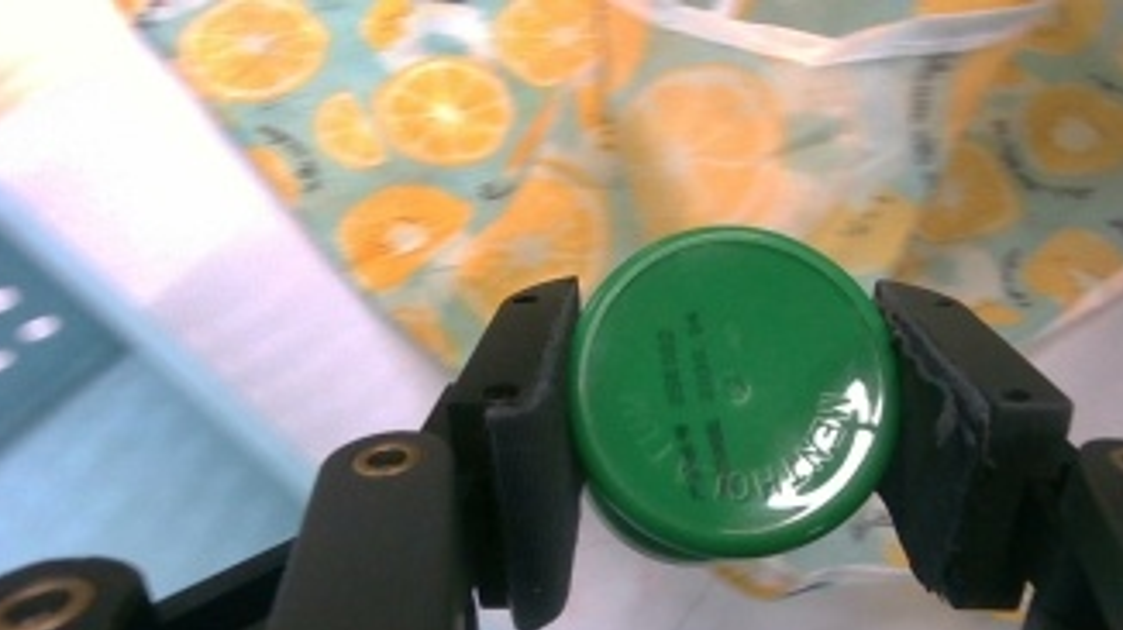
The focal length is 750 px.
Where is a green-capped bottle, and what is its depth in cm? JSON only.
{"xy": [732, 394], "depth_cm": 7.9}
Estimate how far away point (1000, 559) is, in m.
0.074
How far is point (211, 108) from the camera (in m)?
0.267
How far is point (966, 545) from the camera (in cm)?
7.4
